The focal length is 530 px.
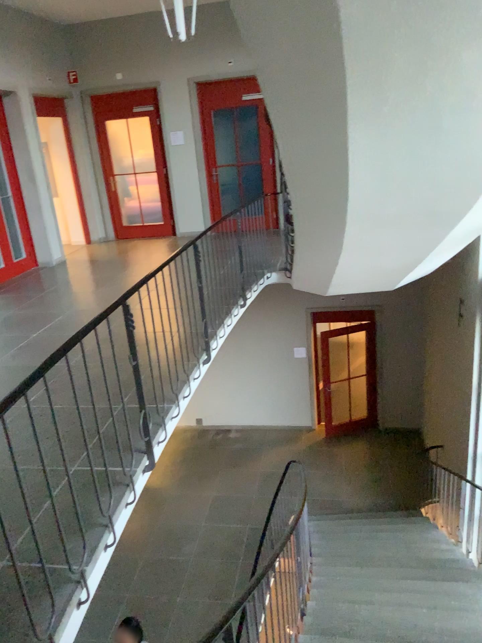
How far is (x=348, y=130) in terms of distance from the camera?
239 centimetres

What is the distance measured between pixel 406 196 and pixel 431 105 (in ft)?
3.10

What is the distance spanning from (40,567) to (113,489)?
59 cm

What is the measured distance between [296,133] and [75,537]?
2128 mm

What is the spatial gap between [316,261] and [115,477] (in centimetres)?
272

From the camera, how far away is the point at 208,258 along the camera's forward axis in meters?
4.36

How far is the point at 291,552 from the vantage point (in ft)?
10.1

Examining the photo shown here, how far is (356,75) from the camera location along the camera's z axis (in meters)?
2.01

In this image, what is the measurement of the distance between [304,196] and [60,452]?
2.20 meters

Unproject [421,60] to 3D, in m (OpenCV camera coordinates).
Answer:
(0.65, -0.91, 1.91)

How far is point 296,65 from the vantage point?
2053mm

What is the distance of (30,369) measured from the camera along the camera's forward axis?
14.0 ft

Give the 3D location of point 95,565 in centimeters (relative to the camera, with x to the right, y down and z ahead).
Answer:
(-62, 107, 228)

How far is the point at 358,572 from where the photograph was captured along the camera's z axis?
4.83 meters

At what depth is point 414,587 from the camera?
455 cm

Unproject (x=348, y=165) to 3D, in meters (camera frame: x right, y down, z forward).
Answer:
(0.56, -0.76, 2.74)

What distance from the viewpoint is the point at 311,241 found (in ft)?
14.1
